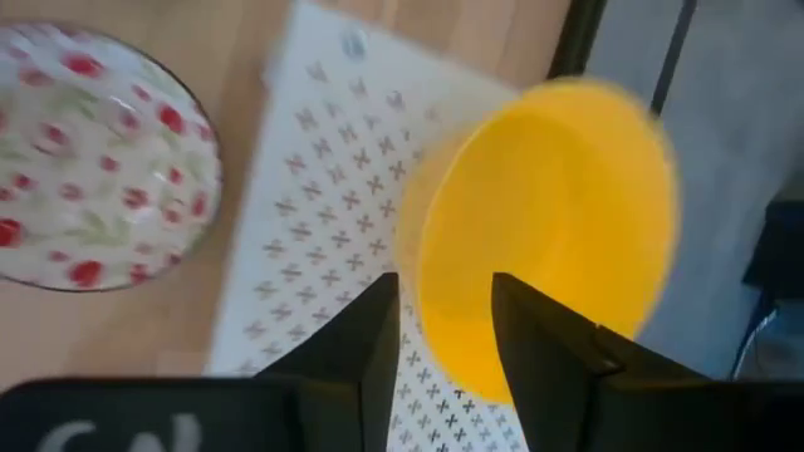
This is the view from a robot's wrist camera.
Which way is the cream floral bowl located at (109, 163) from the gripper, left or right?
A. right B. left
Answer:
B
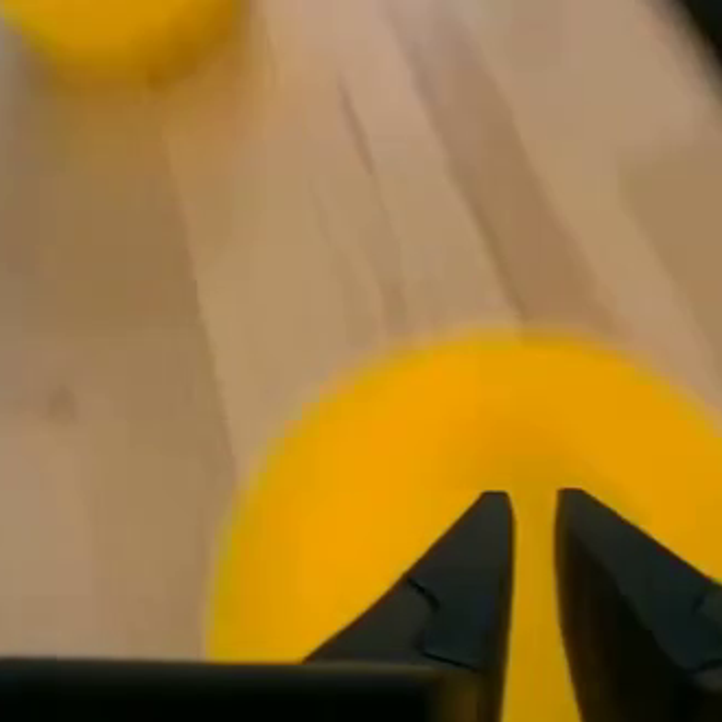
Which way is the yellow bowl located at (103, 36) from the gripper, left or right?
A. left B. right
Answer:
A
